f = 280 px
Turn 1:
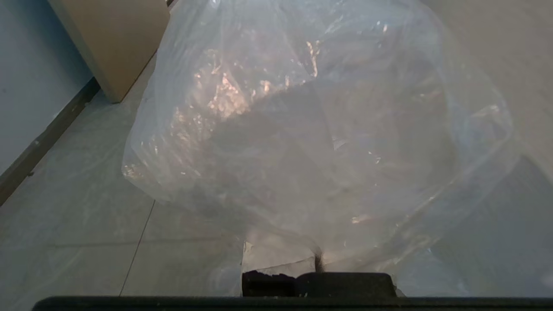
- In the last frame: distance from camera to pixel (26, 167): 110.4 cm.
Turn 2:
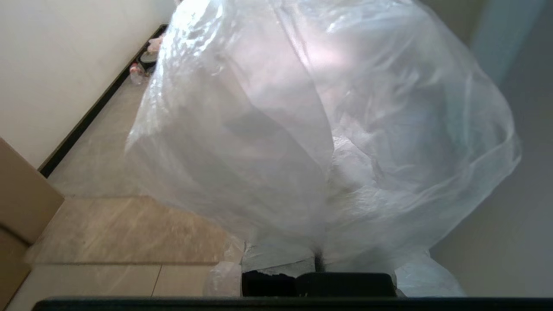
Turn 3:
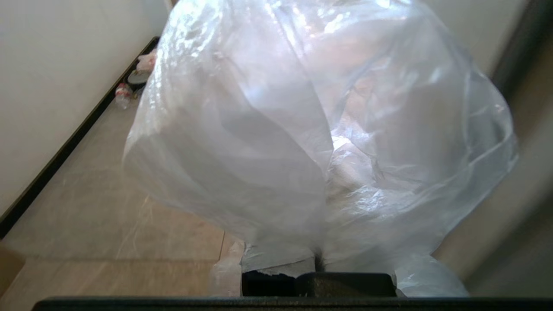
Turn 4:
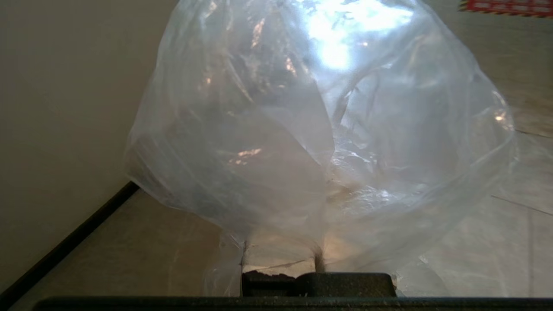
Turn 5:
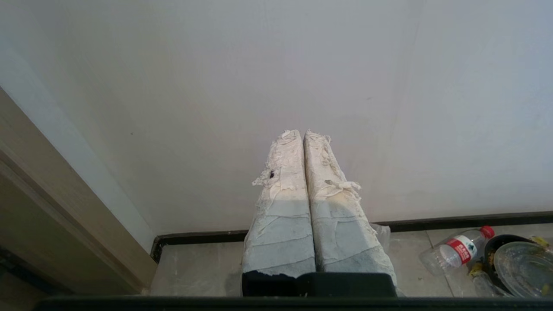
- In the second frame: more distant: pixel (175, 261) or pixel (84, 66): Pixel (84, 66).
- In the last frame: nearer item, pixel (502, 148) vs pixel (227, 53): Pixel (227, 53).
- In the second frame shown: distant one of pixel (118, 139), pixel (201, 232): Pixel (118, 139).
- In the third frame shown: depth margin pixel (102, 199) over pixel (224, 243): 16.6 cm.
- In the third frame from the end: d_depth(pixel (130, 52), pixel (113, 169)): 55.0 cm.
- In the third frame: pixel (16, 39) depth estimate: 98.7 cm.
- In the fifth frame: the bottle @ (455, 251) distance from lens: 71.2 cm.
